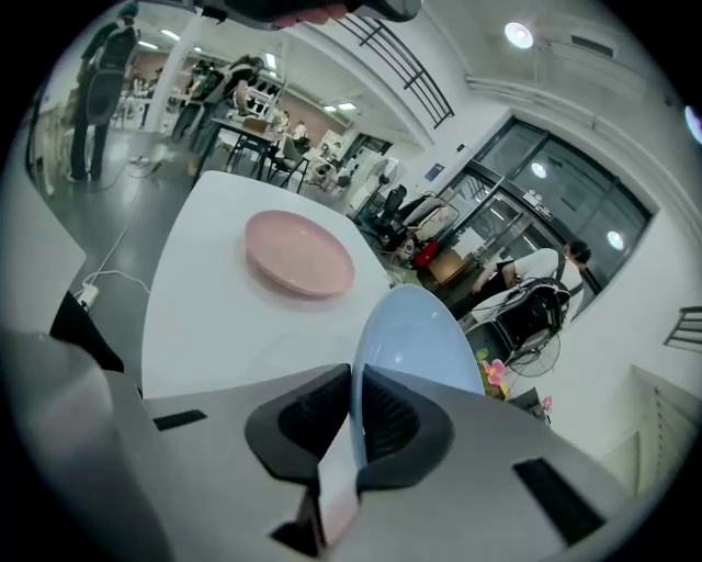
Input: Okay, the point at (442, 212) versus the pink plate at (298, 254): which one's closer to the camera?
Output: The pink plate at (298, 254) is closer to the camera.
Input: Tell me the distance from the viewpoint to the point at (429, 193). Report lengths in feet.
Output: Approximately 11.4 feet.
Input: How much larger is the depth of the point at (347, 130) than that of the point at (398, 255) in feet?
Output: Depth difference is 5.0 feet.
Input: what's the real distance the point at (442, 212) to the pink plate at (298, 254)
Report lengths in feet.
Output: Roughly 11.5 feet.
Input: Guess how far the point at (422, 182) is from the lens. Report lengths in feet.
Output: Depth: 12.0 feet.
